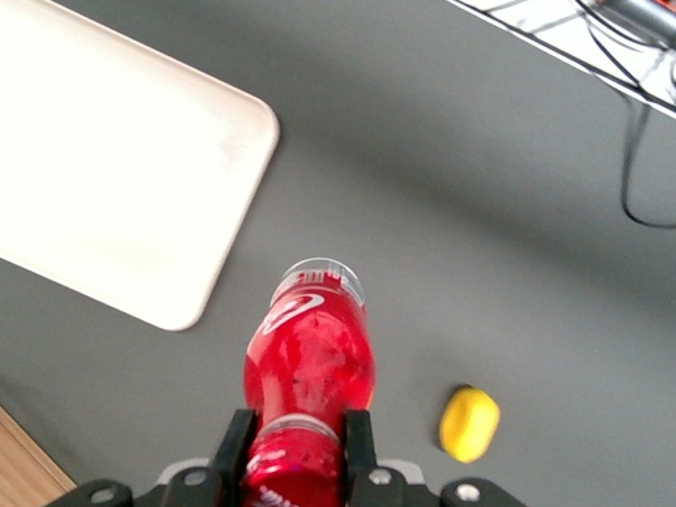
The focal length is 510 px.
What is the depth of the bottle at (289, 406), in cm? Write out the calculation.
Actual span ≈ 3.7 cm
Endpoints: (248, 405), (367, 408)
Span in the image = √((367 - 248)² + (408 - 405)²) = 119 px
Depth = focal length · actual span / span in the image = 510 · 3.7 / 119 = 15.9 cm
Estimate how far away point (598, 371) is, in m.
0.586
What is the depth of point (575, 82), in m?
0.544
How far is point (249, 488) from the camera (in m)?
0.116
